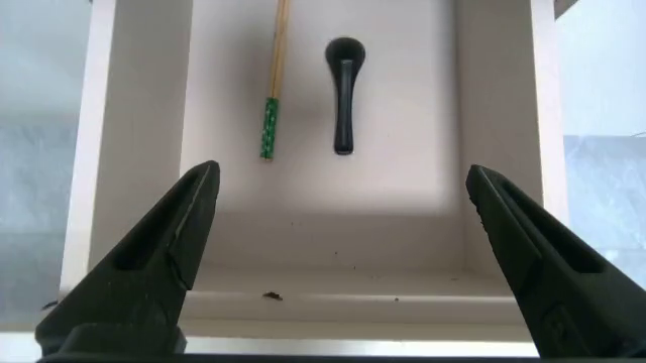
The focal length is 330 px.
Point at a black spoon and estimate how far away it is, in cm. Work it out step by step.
Pixel: (344, 50)
Edges: (345, 37), (345, 154)
Span in pixels = 154 - 37 = 117 px
Real span ≈ 13.4 cm
Depth = focal length × real span / span in pixels = 330 × 13.4 / 117 = 37.8 cm
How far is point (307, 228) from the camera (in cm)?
38.3
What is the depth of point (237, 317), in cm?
24.3
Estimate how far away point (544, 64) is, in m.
0.254
